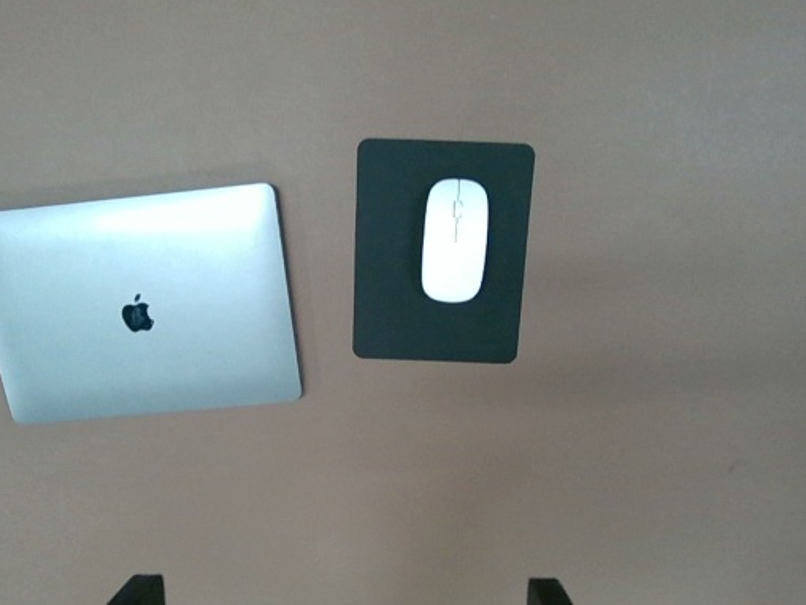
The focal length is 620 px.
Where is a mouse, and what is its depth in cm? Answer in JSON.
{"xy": [454, 242], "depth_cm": 56.7}
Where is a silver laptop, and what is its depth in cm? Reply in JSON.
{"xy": [145, 305], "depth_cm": 60.2}
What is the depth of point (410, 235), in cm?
58.8
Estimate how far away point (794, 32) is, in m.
0.540
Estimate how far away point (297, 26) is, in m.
0.541
